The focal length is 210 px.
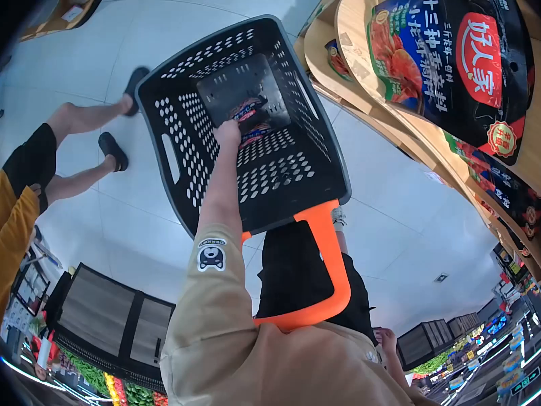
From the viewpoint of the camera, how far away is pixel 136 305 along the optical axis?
1.56m

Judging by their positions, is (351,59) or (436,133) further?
(436,133)

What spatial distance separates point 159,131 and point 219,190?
0.27 meters

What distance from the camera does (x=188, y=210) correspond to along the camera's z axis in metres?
0.49

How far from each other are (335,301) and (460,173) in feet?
1.47

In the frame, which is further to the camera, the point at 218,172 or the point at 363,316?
the point at 363,316

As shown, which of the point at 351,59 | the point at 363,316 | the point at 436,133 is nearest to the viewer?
the point at 351,59

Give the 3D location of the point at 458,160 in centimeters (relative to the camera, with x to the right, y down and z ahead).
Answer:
(44.0, -10.8, 33.1)

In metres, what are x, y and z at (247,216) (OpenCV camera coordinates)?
(-0.056, 0.033, 0.509)

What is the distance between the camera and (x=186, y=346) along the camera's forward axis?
0.14 meters

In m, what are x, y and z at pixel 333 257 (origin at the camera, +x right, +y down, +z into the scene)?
(0.111, 0.096, 0.348)

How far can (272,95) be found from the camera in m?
0.80

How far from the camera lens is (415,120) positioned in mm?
303

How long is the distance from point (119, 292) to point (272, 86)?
253.7cm

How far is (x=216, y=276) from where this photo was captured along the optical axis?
0.713 ft

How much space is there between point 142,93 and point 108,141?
2.668 ft

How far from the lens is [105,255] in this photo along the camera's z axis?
1550 mm

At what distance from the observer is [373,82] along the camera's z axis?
0.886 ft

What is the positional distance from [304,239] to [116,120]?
1163 millimetres

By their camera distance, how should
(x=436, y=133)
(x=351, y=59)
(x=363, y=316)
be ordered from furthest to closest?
(x=363, y=316)
(x=436, y=133)
(x=351, y=59)

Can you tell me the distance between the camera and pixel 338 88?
53.0 cm

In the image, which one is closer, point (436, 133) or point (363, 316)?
point (436, 133)

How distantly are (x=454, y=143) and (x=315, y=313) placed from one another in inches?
17.00
